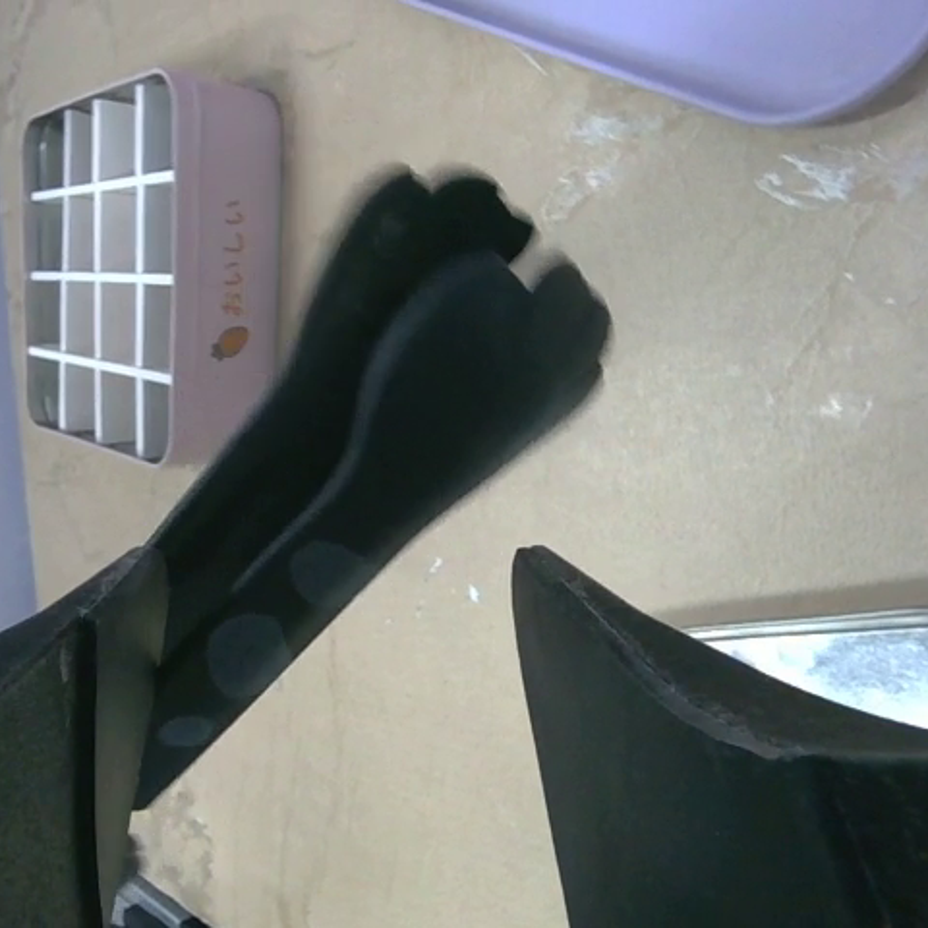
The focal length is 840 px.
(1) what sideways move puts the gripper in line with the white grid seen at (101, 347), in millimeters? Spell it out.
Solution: One hundred twenty-nine millimetres to the left.
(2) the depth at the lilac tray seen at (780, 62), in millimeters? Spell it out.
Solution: Two hundred twenty-six millimetres.
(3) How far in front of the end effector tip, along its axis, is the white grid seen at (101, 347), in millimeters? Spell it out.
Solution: Two hundred fifty millimetres.
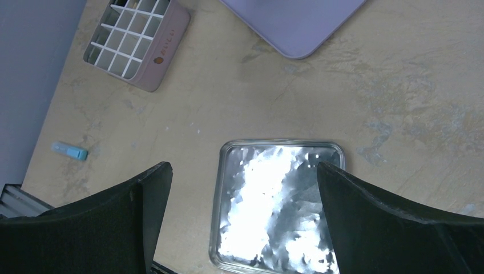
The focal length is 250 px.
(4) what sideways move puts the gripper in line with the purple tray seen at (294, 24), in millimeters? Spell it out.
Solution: Seventy-nine millimetres to the right.
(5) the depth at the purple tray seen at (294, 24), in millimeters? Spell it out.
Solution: Three hundred ninety-six millimetres.
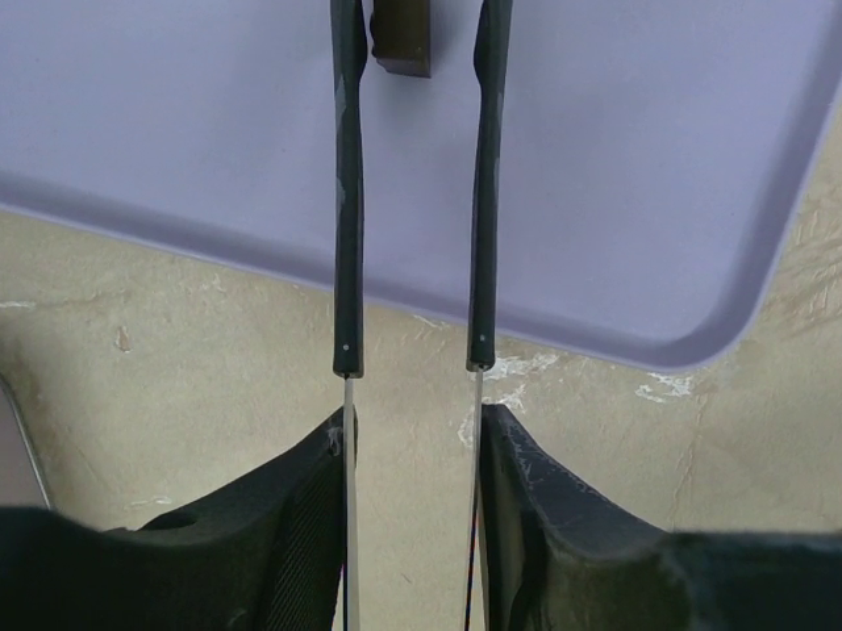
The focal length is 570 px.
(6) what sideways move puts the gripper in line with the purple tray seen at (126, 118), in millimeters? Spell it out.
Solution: Ninety-nine millimetres to the left.
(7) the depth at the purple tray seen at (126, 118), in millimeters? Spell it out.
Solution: One hundred eighty millimetres.
